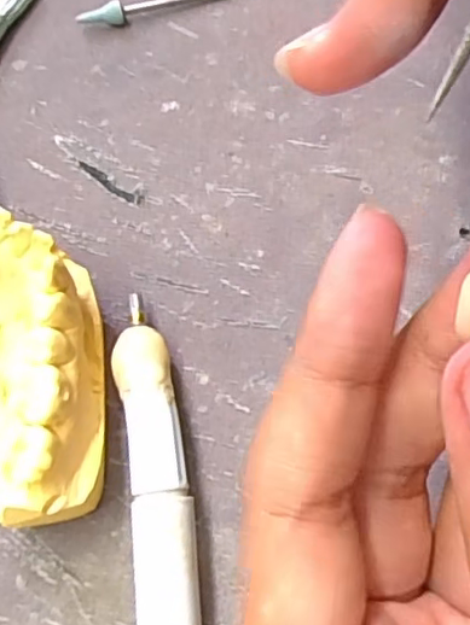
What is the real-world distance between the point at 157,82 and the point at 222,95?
0.058 ft

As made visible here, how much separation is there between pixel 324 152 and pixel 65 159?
0.212 feet

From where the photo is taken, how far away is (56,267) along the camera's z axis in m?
0.136

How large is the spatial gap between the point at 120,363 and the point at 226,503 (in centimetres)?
3.6

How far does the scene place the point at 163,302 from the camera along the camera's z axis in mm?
163

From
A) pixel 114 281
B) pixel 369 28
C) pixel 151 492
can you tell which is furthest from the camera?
pixel 114 281

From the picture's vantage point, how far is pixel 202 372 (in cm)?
15.8

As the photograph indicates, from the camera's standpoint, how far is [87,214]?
0.171m

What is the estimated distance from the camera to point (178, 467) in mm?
142

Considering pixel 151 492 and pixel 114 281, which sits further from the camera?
pixel 114 281

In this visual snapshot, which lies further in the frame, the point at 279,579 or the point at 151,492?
the point at 151,492

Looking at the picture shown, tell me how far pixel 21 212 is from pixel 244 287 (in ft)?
0.190

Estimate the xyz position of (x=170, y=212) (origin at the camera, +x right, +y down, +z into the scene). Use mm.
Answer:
(-15, -24, 170)

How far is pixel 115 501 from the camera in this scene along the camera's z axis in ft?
0.493

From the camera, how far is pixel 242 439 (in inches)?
6.05

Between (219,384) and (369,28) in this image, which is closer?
(369,28)

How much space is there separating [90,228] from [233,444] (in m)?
0.061

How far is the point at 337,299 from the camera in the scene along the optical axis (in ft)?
0.321

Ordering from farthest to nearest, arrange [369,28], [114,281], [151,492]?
[114,281] → [151,492] → [369,28]

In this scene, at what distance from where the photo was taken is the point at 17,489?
0.421 feet

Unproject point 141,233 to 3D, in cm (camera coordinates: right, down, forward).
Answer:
(-2.2, -1.9, 16.9)

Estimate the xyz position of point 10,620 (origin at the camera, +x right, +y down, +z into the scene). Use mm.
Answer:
(-44, 60, 144)
